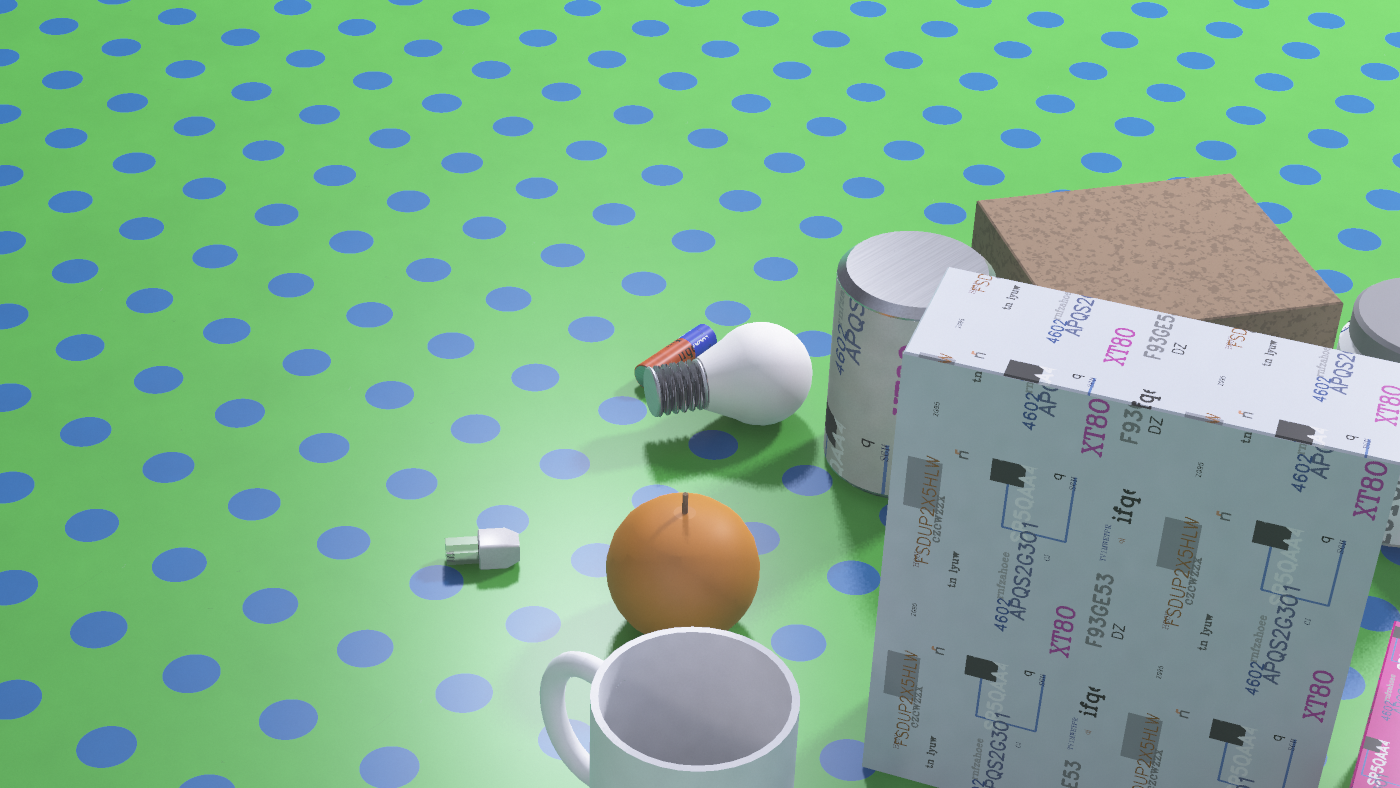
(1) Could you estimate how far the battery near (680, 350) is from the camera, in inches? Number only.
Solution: 46.1
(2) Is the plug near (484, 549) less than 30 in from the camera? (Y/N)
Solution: N
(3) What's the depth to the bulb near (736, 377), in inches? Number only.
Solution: 43.8
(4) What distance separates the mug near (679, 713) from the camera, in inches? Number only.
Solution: 35.4
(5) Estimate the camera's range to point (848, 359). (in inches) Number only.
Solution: 41.9
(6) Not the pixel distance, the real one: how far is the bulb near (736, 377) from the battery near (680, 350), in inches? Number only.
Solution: 2.6
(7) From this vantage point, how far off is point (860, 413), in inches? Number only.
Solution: 42.3
